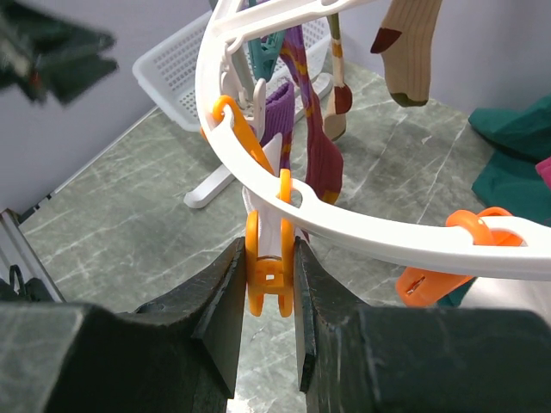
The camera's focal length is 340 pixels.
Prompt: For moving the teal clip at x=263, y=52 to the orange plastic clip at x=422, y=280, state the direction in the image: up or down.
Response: down

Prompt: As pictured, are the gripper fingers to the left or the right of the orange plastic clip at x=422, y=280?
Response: left

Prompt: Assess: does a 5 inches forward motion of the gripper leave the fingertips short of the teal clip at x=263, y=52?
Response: yes

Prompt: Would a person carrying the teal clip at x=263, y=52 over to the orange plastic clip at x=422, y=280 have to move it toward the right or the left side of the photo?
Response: right

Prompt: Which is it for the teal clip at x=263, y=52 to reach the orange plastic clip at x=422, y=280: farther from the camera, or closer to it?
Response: closer

